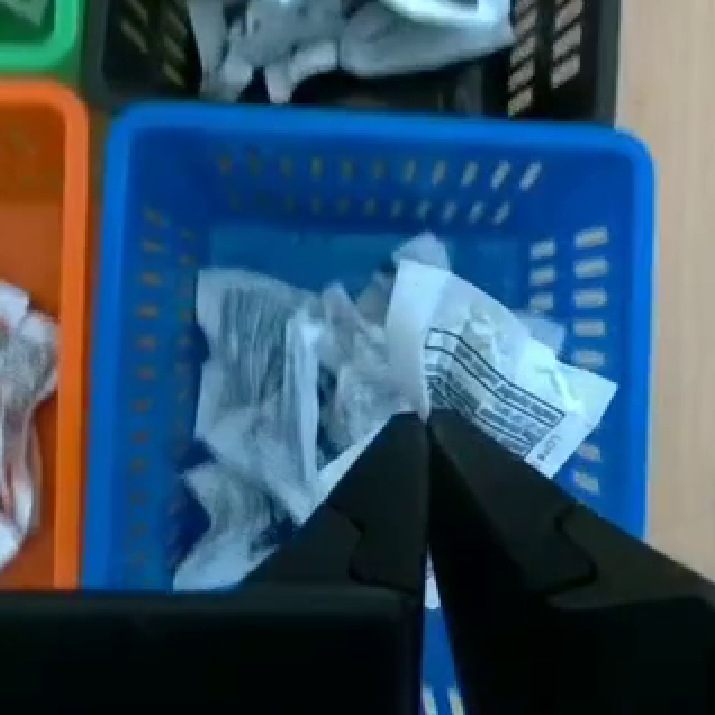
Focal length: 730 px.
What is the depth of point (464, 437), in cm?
9.3
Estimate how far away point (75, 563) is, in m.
0.14
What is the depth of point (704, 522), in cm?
20.7
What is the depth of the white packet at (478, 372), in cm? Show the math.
Actual size ≈ 5.2 cm
Opposite edges: (390, 313), (581, 440)
Size in pixels = sqrt((581 - 390)^2 + (440 - 313)^2) = 229 px
Depth = focal length * actual size / size in pixels = 730 * 5.2 / 229 = 16.6 cm
